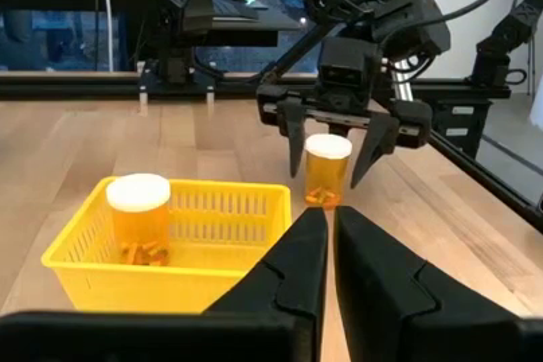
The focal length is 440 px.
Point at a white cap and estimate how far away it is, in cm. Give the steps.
Pixel: (137, 191)
Endpoints: (106, 193), (170, 193)
Apparent size = 170 - 106 = 64 px
True size ≈ 4.4 cm
Depth = focal length × true size / apparent size = 440 × 4.4 / 64 = 30.3 cm
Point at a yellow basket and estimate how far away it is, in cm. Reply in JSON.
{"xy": [230, 217], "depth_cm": 36.3}
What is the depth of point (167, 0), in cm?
65.5
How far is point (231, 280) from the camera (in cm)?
25.7
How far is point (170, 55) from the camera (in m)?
0.701
